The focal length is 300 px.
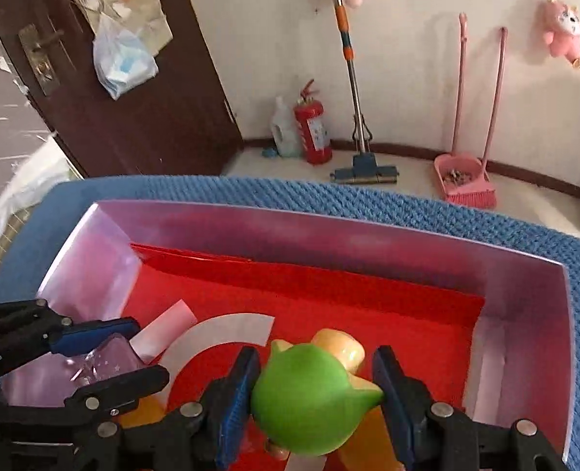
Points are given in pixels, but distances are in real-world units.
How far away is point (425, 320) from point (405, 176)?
3.915 feet

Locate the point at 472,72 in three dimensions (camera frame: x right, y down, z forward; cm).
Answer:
(64.3, -64.1, 83.5)

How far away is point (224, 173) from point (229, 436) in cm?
150.4

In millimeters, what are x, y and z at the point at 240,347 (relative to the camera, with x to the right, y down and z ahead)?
(-33, 69, 177)

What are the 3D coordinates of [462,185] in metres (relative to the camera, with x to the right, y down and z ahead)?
(0.682, -0.226, 1.048)

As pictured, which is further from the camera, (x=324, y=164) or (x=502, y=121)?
(x=324, y=164)

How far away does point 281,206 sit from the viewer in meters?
0.248

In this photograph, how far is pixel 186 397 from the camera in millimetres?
164

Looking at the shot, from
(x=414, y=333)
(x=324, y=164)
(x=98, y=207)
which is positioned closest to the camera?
(x=414, y=333)

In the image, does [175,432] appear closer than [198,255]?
Yes

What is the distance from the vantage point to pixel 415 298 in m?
0.146

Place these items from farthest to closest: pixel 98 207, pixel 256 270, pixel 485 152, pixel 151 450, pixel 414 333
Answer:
pixel 485 152 → pixel 98 207 → pixel 256 270 → pixel 414 333 → pixel 151 450

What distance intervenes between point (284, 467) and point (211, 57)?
1.488m

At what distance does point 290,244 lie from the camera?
16.0 centimetres

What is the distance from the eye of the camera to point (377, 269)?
149 mm

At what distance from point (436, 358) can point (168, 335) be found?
153 mm

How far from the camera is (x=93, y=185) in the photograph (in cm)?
39.0

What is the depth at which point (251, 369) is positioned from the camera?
0.315ft

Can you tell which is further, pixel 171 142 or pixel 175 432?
pixel 171 142

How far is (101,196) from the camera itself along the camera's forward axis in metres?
0.356

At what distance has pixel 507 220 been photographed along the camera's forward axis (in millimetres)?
187

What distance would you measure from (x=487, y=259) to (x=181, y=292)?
201mm

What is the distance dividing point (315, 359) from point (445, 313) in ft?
0.307
